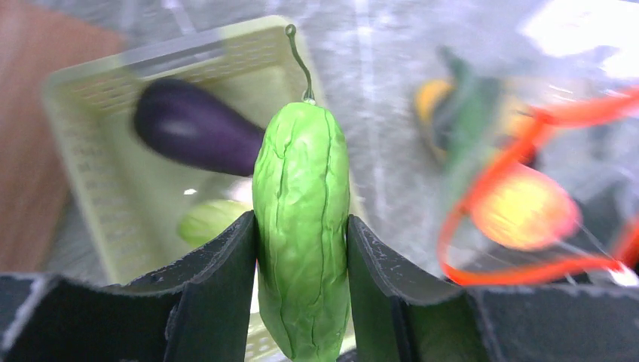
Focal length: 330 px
Give me the depth of pixel [293, 210]. Tell me briefly.
122 mm from the camera.
From this vantage point, how far off is pixel [246, 317]? Tell me briefly.
That's 116 mm.
How far is pixel [591, 166] from me, looking through this camera? Tell me briefly.
Its depth is about 439 mm.
Tell me if pixel [452, 244] is farther away than pixel [284, 246]. Return a boolean.
True
How far is pixel [441, 90] located from pixel [293, 210]? Tell me briefly.
They're about 343 mm apart.
Does pixel [441, 90] lie farther from the camera than pixel [155, 281]? Return a boolean.
True
Give me the direct distance from pixel [591, 166] to pixel [155, 281]. Tell me briefly.
Around 550 mm.
Estimate, in the real 3D scene, the distance from pixel [246, 317] to pixel [452, 244]. Tell me briefly.
They're about 339 mm apart.
